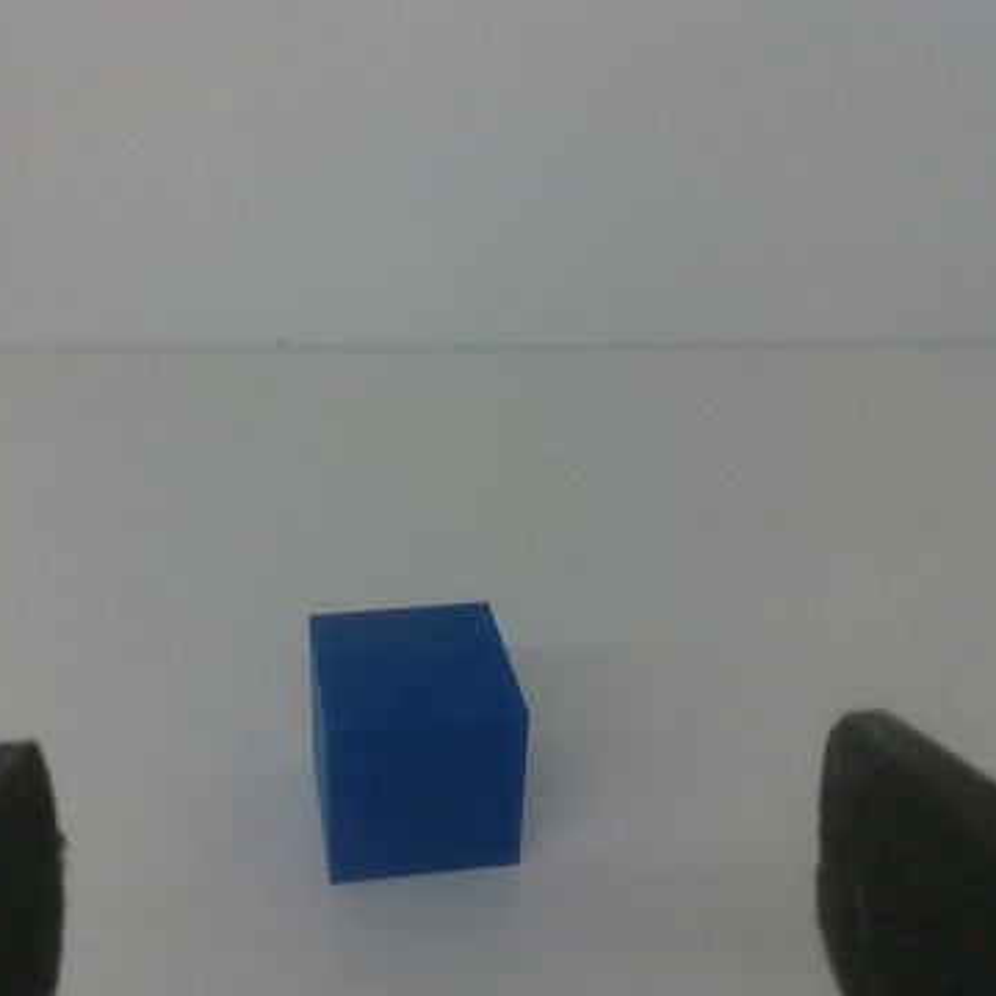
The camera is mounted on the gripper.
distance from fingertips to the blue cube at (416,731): 19 cm
